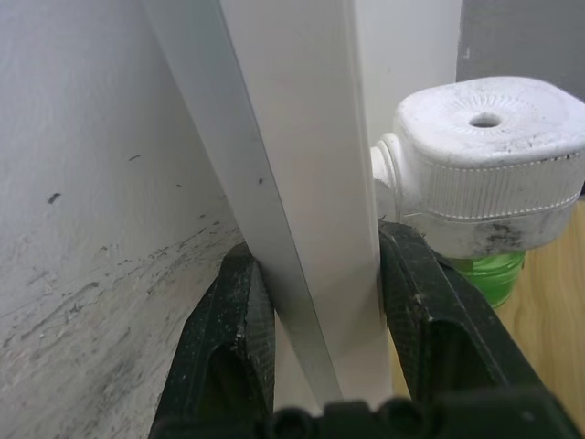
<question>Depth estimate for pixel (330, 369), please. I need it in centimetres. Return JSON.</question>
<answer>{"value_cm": 10.2}</answer>
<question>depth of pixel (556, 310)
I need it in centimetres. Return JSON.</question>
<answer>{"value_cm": 36.2}</answer>
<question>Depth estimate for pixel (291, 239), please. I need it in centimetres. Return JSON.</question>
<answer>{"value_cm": 7.3}</answer>
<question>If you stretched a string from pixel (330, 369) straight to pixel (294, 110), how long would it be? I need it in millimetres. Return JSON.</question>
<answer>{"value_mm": 75}</answer>
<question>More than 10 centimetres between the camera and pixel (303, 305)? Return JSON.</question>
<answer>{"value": false}</answer>
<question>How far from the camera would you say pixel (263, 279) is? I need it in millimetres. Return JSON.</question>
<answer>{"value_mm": 84}</answer>
